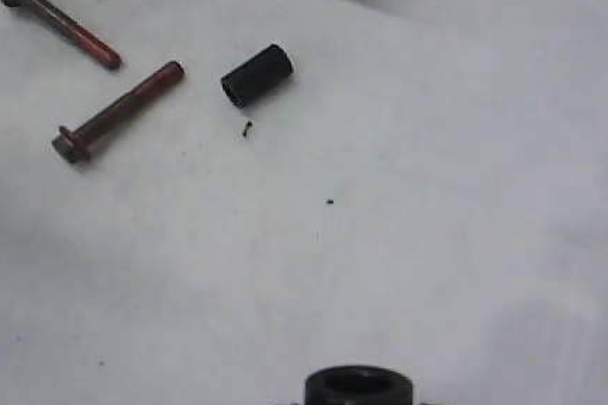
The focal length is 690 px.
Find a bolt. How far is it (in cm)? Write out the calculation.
Position in the image: (73, 142)
Edges: (58, 152), (182, 79)
Size in pixels = √((182 - 58)² + (152 - 79)²) = 144 px
Physical size ≈ 6.9 cm
Depth = focal length × physical size / size in pixels = 690 × 6.9 / 144 = 33.1 cm
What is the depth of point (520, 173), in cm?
34.4
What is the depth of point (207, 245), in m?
0.325
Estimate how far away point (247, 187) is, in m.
0.333
